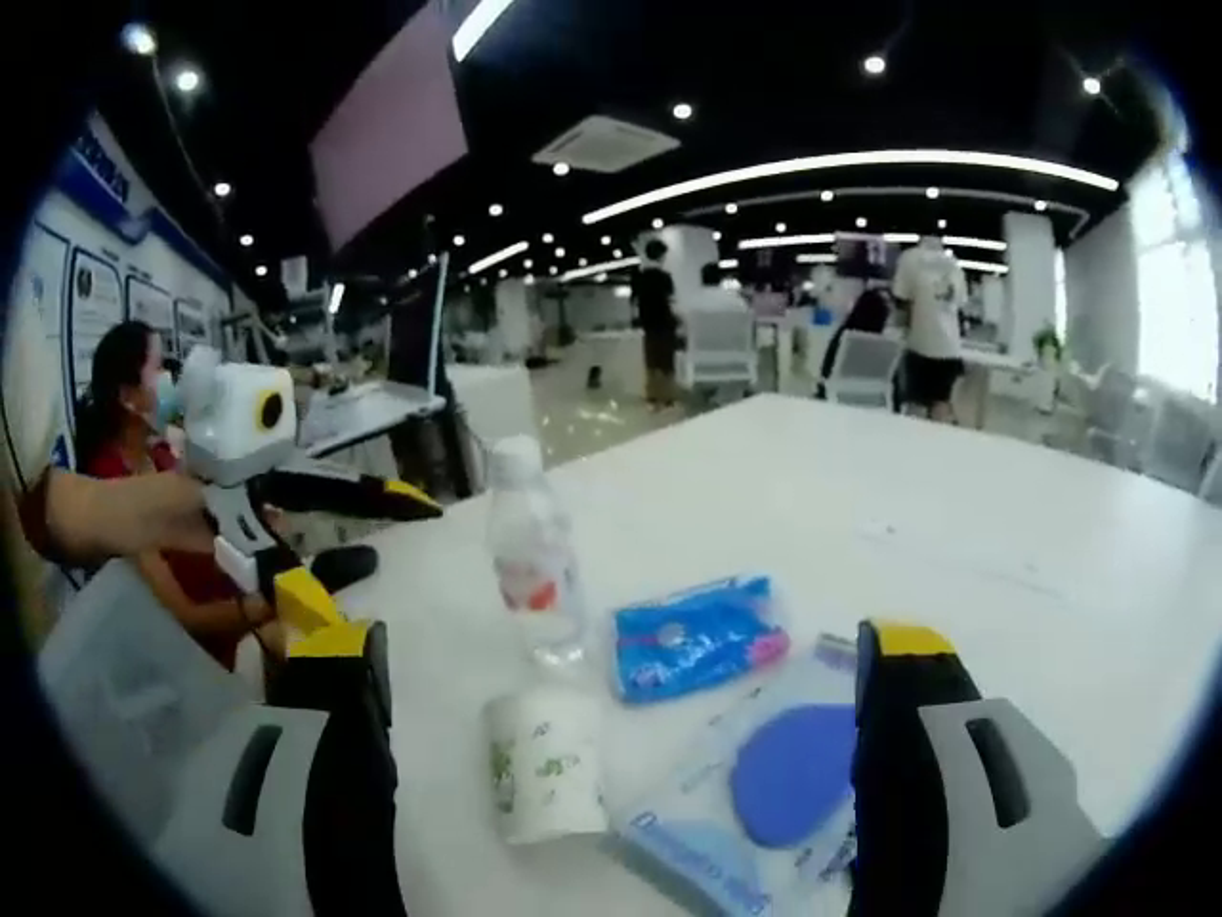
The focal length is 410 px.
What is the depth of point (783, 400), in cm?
104.4
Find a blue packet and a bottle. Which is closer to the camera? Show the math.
Blue packet: pixel (707, 635), depth ≈ 27.3 cm
Bottle: pixel (527, 520), depth ≈ 24.0 cm
Depths: 24.0 < 27.3
Closer: bottle
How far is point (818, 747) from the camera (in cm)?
16.8
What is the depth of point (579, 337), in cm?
520.7
